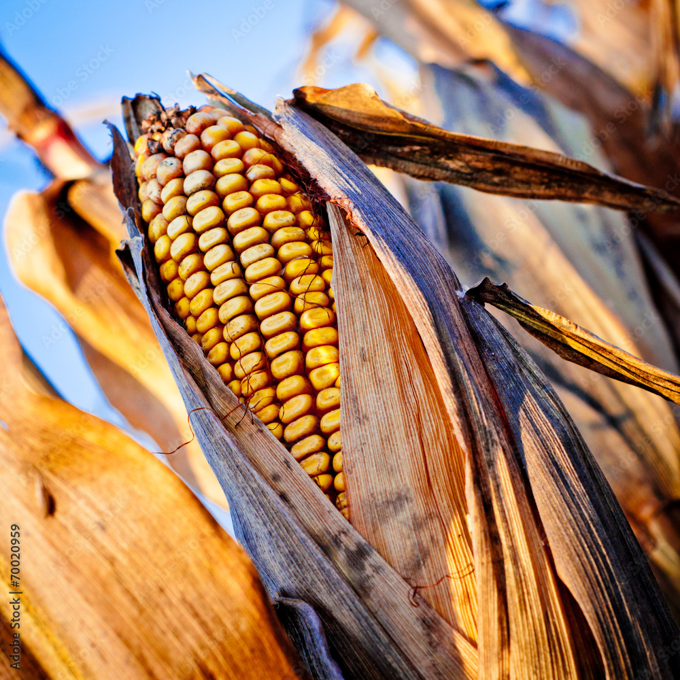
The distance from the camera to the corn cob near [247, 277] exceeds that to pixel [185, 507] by 26 millimetres.
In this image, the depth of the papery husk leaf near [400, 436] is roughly 137 millimetres.
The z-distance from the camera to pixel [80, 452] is 139 millimetres.
